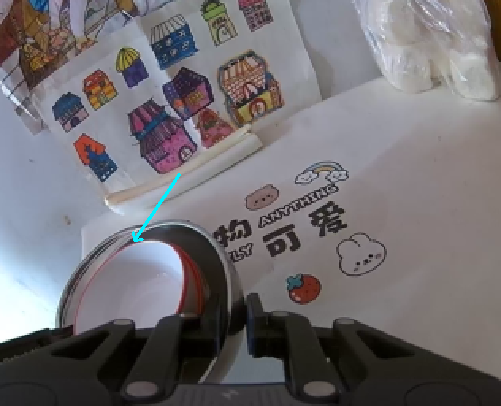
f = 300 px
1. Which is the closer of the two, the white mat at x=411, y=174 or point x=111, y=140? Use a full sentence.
From the camera's viewpoint, the closer of the white mat at x=411, y=174 and point x=111, y=140 is the white mat at x=411, y=174.
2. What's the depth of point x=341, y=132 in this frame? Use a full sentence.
The camera sees point x=341, y=132 at a depth of 14.0 in.
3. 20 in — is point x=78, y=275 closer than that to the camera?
Yes.
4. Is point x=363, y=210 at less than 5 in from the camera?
No.
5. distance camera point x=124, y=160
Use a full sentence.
The range from the camera to point x=124, y=160 is 16.2 in.
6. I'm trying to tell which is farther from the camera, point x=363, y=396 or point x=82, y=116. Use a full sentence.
Between point x=363, y=396 and point x=82, y=116, the one lying at greater depth is point x=82, y=116.
